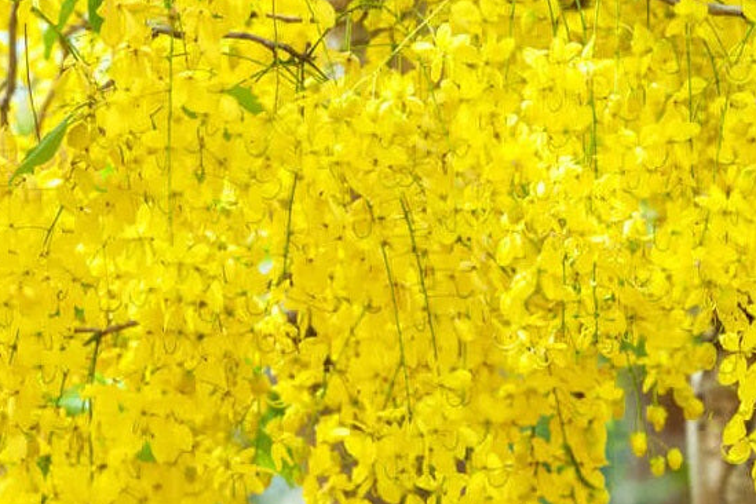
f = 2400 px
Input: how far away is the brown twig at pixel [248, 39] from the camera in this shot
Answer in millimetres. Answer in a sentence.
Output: From where the picture was taken, the brown twig at pixel [248, 39] is about 1686 mm away.
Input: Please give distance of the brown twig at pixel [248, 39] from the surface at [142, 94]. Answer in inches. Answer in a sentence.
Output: Going straight from the brown twig at pixel [248, 39] to the surface at [142, 94] covers 6 in.
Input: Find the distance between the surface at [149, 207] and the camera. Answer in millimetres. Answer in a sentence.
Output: The distance between the lens and the surface at [149, 207] is 1613 mm.
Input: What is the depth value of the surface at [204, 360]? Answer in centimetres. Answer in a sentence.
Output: The surface at [204, 360] lies at roughly 172 cm from the camera.
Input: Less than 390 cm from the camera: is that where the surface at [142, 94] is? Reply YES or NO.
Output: YES
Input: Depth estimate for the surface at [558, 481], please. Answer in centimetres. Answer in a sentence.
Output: Measured from the camera, the surface at [558, 481] is 183 cm away.
